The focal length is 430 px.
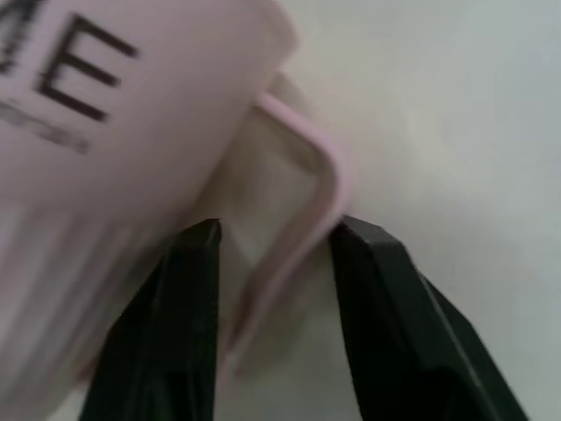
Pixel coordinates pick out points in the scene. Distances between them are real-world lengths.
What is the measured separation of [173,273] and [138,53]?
0.03m

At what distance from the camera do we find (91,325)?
77mm

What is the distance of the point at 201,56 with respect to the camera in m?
0.07

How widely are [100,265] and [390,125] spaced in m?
0.07

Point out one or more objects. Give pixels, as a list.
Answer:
- mug handle (294,227)

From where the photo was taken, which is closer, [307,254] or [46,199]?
[46,199]

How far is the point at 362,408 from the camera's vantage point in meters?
0.08

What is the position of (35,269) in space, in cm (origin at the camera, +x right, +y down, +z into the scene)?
(-3.9, 0.9, 6.6)

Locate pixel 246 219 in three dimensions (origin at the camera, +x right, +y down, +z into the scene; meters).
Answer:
(-0.008, 0.002, 0.097)

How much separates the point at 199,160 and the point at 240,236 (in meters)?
0.03

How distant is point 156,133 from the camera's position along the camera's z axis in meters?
0.07

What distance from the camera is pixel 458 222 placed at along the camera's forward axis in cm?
9.8

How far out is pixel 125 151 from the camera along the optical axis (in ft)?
0.22

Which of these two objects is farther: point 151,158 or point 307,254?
point 307,254

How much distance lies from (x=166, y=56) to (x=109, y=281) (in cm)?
4.0

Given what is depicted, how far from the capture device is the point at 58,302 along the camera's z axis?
0.07 metres

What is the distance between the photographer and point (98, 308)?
3.02 inches
